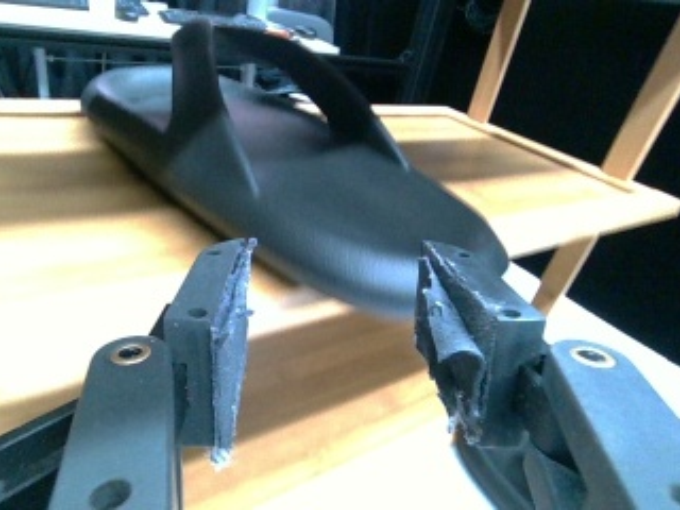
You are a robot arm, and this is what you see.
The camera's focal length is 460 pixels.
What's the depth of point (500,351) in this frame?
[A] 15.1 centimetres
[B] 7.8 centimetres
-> B
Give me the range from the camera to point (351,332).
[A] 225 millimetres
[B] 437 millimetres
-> B
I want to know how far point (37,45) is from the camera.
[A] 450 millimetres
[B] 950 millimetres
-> B
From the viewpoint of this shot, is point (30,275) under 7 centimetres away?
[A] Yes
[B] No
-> B
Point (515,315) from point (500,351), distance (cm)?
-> 0.7 centimetres.
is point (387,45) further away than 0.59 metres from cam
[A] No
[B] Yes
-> B
